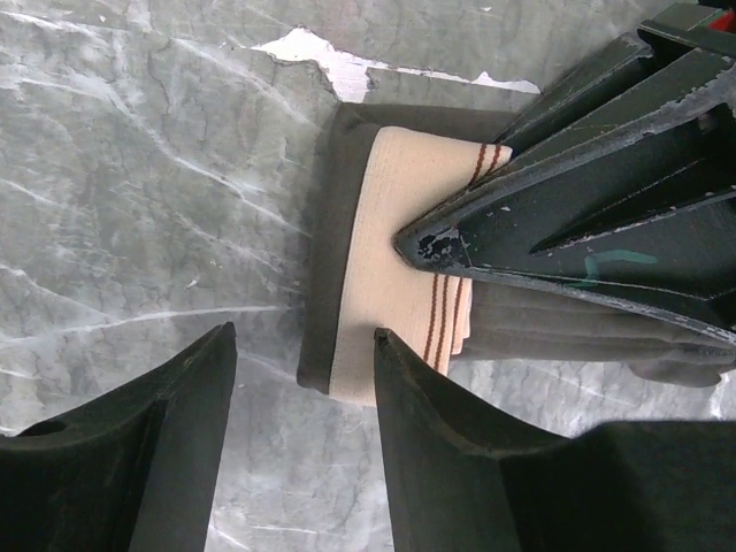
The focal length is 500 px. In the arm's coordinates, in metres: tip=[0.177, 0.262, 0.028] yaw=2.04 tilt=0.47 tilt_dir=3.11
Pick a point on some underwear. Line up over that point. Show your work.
Underwear: pixel (392, 259)
Going straight down, the gripper lands at: (288, 301)
Error right in the picture ≈ 0.028 m
Error up in the picture ≈ 0.022 m
Picture right, in the arm's axes = (cos(yaw), sin(yaw)) = (cos(2.04), sin(2.04)) = (-0.452, 0.892)
Picture up, in the arm's axes = (-sin(yaw), cos(yaw)) = (-0.892, -0.452)
Move = error right * picture right + error up * picture up = 0.028 * (-0.452, 0.892) + 0.022 * (-0.892, -0.452) = (-0.032, 0.015) m
Goal = tip + move = (0.177, 0.262) + (-0.032, 0.015) = (0.145, 0.277) m
Distance to move = sqrt((-0.032)^2 + 0.015^2) = 0.035 m
Already lined up (within 0.02 m)? 0.035 >= 0.02, so no
